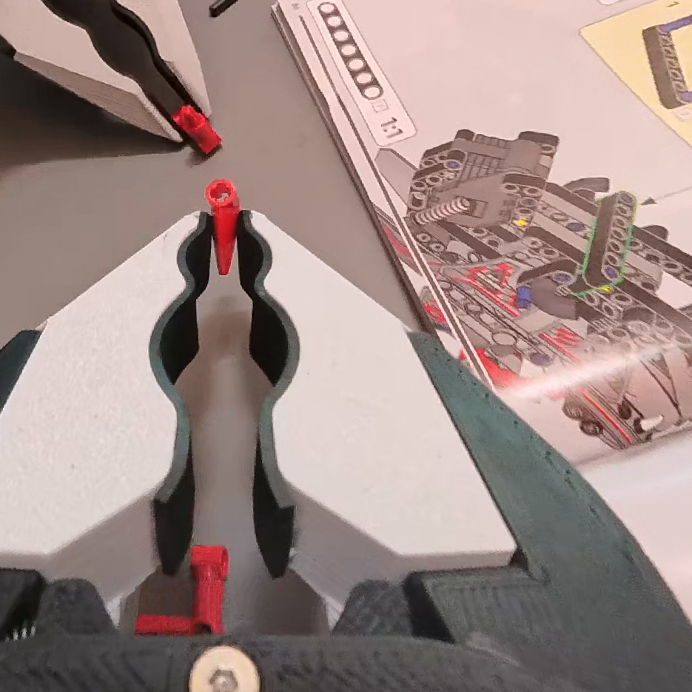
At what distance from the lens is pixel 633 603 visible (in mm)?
70

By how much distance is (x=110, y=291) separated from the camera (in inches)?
3.78

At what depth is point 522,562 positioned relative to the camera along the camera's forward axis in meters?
0.07

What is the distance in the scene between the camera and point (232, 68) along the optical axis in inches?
8.73

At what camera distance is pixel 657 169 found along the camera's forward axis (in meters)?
0.18

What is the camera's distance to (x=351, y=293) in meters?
0.11

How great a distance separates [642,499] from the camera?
0.15 metres

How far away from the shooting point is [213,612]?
149 millimetres

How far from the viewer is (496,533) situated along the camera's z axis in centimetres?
7.4
